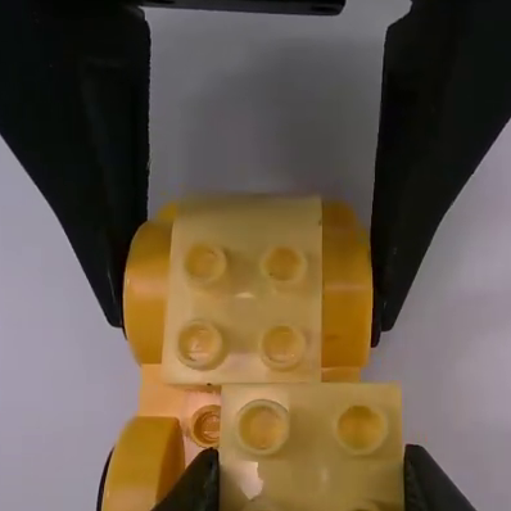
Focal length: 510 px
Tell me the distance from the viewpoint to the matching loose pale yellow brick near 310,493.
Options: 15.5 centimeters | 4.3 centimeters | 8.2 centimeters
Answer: 8.2 centimeters
